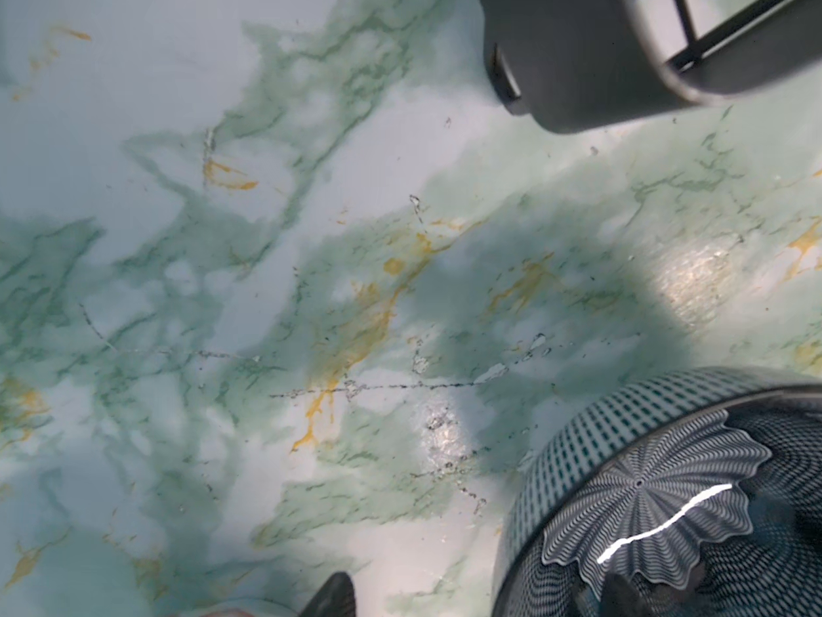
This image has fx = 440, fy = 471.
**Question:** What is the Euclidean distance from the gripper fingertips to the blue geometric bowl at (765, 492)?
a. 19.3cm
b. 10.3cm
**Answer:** b

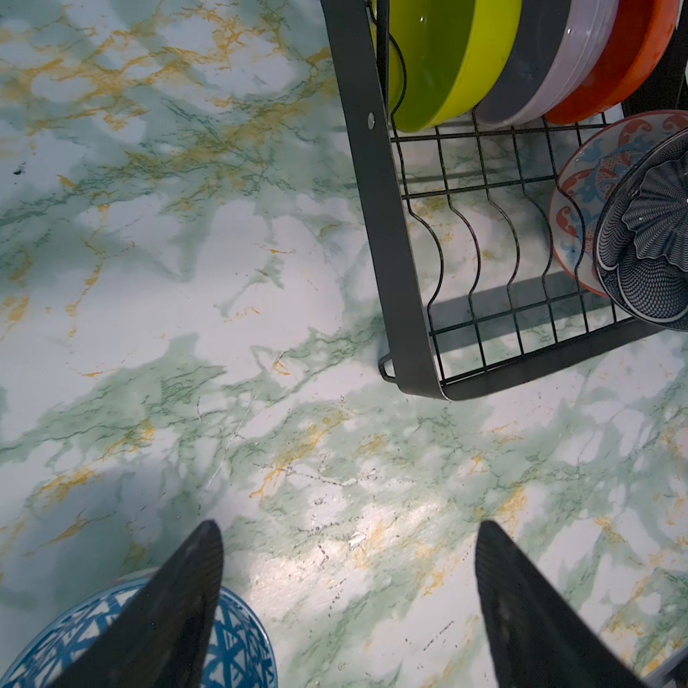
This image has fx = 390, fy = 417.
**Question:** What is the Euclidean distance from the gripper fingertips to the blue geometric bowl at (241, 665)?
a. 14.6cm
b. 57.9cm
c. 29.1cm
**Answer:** a

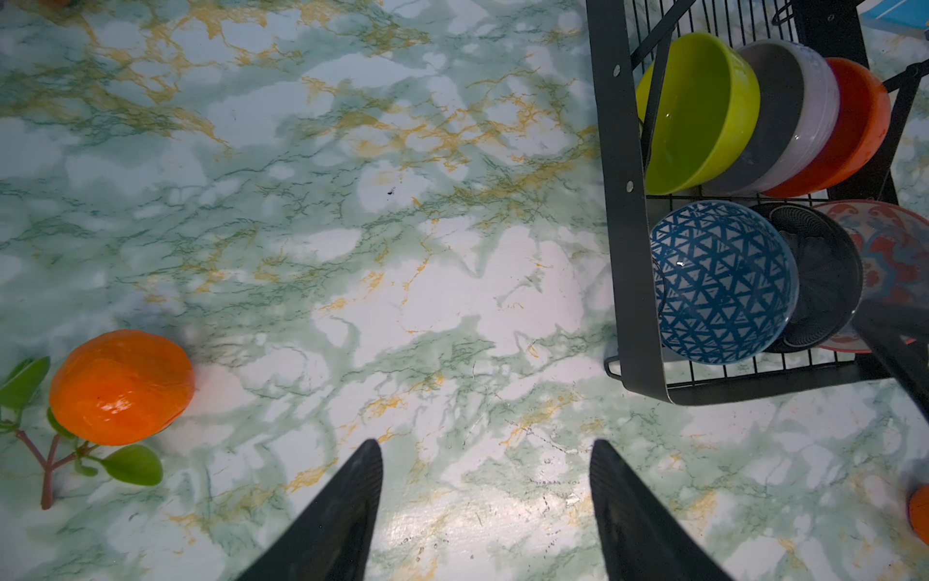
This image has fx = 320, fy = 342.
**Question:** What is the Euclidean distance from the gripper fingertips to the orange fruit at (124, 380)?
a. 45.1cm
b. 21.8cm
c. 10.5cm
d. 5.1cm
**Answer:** b

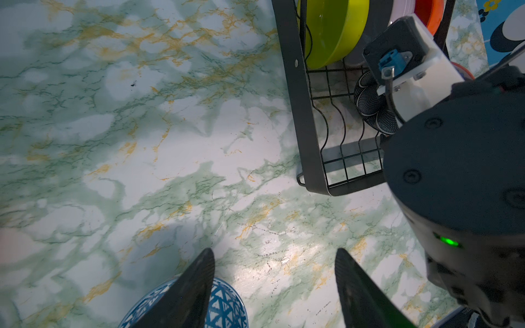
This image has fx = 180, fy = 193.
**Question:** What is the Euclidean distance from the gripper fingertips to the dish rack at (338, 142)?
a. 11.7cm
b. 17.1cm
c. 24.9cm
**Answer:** c

